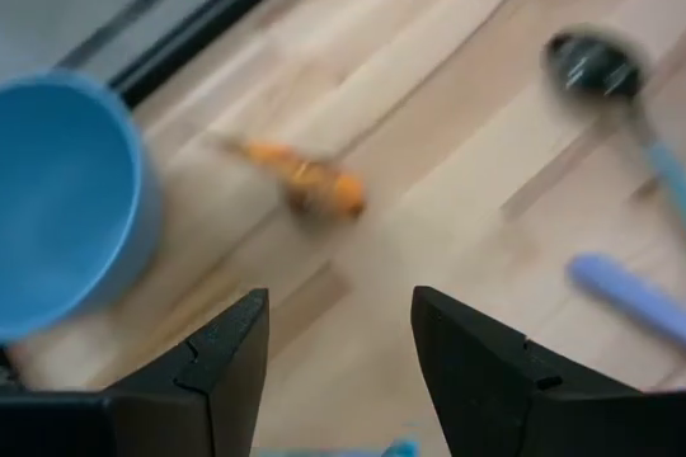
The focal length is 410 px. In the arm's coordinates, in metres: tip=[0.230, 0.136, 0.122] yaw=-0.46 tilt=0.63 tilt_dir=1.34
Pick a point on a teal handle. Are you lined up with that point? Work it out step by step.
Teal handle: pixel (685, 194)
Where the gripper would land if lowered vertically: (361, 325)
Offset right in the image ≈ 0.185 m
Offset up in the image ≈ 0.070 m
Image right, in the arm's axes = (cos(yaw), sin(yaw)) = (cos(-0.46), sin(-0.46)) = (0.896, -0.444)
Image up, in the arm's axes = (-sin(yaw), cos(yaw)) = (0.444, 0.896)
Move = offset right × image right + offset up × image up = 0.185 × (0.896, -0.444) + 0.070 × (0.444, 0.896) = (0.197, -0.019) m
Goal = tip + move = (0.230, 0.136) + (0.197, -0.019) = (0.427, 0.117) m
Distance to move = √(0.197² + (-0.019)²) = 0.198 m
Lined up (within 0.02 m)? 0.198 ≥ 0.02, so no
